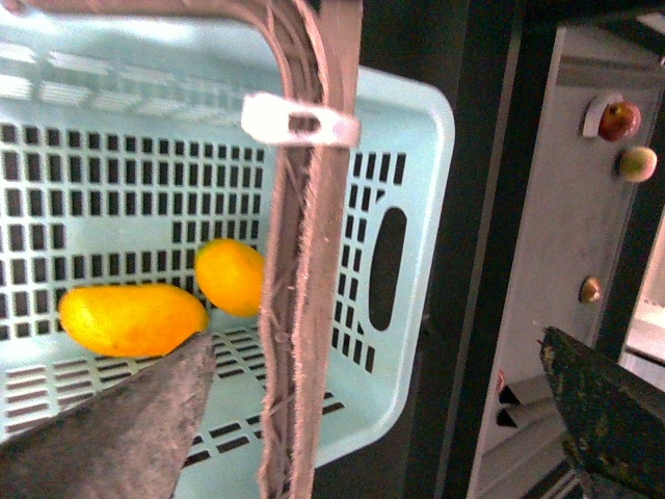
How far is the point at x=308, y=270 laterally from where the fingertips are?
Left by 1.7 cm.
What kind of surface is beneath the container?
A dark, nearly black surface
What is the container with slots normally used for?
Holding or carrying items
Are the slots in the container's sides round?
No, they're roughly rectangular
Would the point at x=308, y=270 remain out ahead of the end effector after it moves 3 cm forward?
No.
